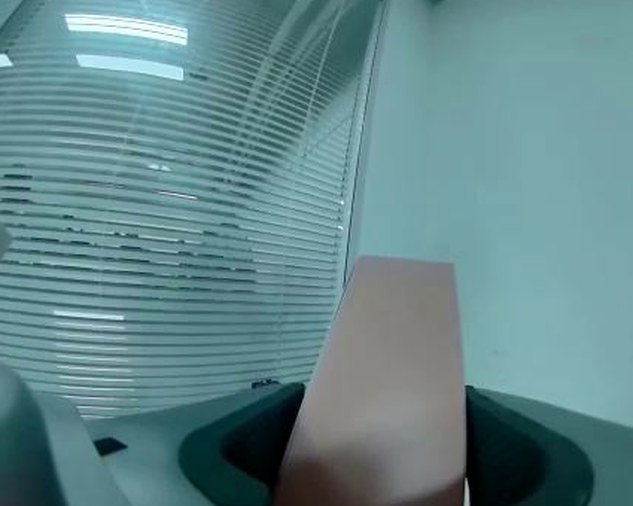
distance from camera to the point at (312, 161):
61 centimetres
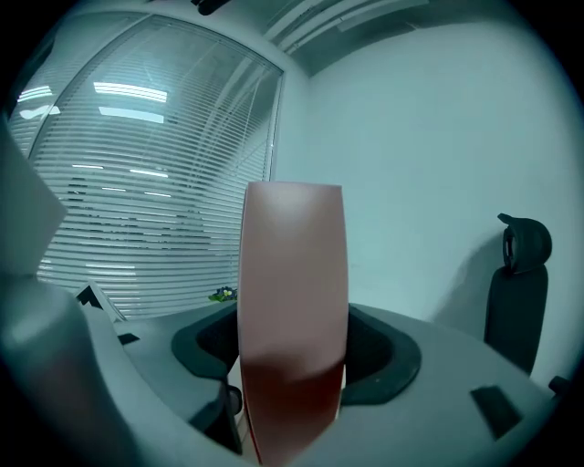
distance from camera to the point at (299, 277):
7 centimetres
